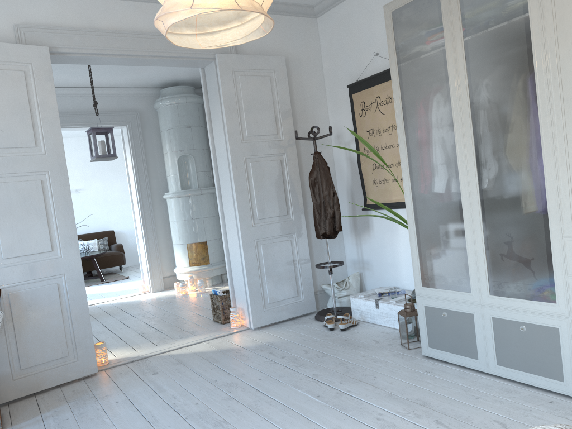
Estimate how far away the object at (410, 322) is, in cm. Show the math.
Opposite edges: (405, 302), (410, 349)
Physical span ≈ 32.0 cm
Span in pixels = sqrt((410 - 405)^2 + (349 - 302)^2) = 47 px
Focal length ≈ 500 px
Depth = focal length * physical span / span in pixels = 500 * 32.0 / 47 = 340.4 cm
